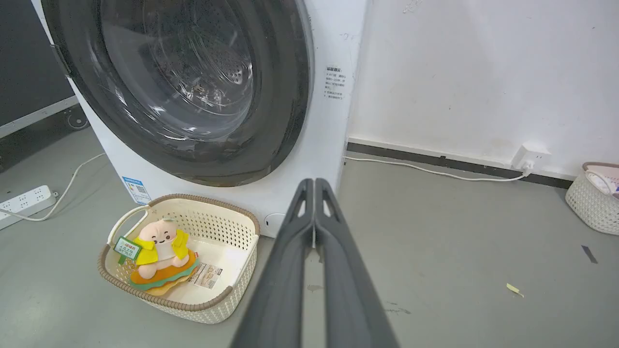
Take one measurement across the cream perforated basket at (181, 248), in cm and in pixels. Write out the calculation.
Physical size ≈ 25.3 cm
Edges: (158, 308), (203, 197)
Apparent size = √((203 − 158)² + (308 − 197)²) = 120 px
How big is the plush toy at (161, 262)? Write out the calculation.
Physical size ≈ 14.2 cm
Edges: (141, 230), (175, 284)
Apparent size = √((175 − 141)² + (284 − 230)²) = 64 px
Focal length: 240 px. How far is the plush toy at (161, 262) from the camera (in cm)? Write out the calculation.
Distance from the camera = focal length × physical size / apparent size = 240 × 14.2 / 64 = 53.2 cm
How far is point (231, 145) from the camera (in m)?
0.434
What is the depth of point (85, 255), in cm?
61.9
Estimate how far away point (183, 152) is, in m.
0.475
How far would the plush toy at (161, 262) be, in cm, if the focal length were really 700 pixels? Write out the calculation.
Distance from the camera = focal length × physical size / apparent size = 700 × 14.2 / 64 = 155.3 cm
